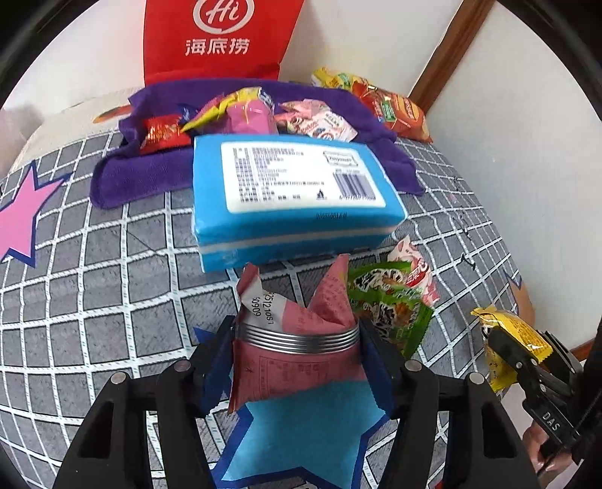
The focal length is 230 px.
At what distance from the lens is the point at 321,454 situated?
4.50 inches

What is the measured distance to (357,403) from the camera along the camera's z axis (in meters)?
0.138

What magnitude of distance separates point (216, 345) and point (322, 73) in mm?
507

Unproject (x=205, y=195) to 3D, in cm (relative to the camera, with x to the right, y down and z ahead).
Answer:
(-5.3, -3.8, 12.2)

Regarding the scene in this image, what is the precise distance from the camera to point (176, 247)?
0.158 m

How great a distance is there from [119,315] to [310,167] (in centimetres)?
17.2

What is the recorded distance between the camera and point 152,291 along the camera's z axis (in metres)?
0.139

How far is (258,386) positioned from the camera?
9.3cm

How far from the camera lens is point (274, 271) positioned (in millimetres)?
170

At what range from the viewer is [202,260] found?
0.140 metres

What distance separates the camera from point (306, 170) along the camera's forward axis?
151mm

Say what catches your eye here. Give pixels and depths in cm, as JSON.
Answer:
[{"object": "pink packet", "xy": [297, 361], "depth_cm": 8.9}]

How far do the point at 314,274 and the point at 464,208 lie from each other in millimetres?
339

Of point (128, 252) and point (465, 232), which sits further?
point (465, 232)

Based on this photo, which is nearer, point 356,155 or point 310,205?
point 310,205

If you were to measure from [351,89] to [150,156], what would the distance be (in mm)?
387

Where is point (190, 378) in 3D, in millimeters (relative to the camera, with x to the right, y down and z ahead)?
(-37, 41, 67)

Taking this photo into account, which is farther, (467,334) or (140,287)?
(467,334)
